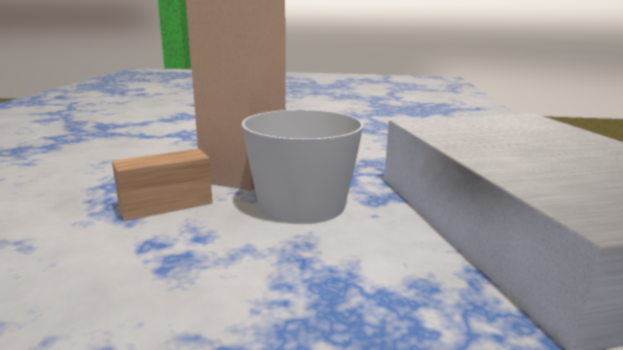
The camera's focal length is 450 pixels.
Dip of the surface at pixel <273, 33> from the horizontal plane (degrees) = 90
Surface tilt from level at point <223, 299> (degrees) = 0
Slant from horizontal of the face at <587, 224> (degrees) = 0
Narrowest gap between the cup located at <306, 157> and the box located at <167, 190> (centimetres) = 3
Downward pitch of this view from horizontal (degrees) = 21
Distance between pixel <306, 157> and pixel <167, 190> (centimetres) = 12
